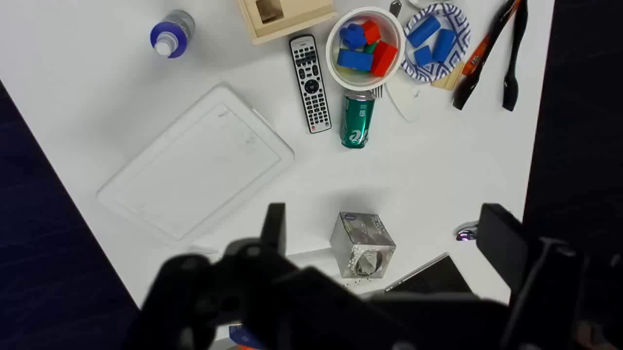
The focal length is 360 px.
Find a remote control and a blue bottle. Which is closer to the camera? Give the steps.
Remote control: pixel (303, 50), depth ~ 69.0 cm
Blue bottle: pixel (174, 30), depth ~ 51.6 cm
Comparison: 51.6 < 69.0
Closer to the camera: blue bottle
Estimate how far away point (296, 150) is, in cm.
82.6
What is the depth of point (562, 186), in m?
2.251
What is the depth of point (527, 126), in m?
0.909
